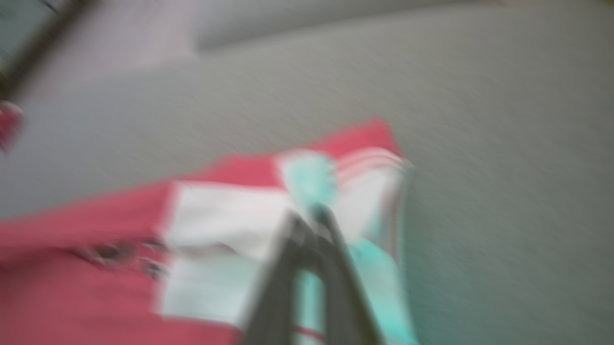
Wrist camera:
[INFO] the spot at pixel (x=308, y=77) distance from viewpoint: 24.1 centimetres
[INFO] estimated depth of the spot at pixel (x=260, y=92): 24.6 centimetres
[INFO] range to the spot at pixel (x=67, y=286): 18.1 centimetres
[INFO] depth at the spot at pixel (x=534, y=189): 14.9 centimetres
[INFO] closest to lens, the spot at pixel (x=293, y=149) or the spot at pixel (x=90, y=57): The spot at pixel (x=293, y=149)
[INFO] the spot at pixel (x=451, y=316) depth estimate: 13.1 centimetres
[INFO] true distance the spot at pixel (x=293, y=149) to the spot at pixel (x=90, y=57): 200.1 centimetres
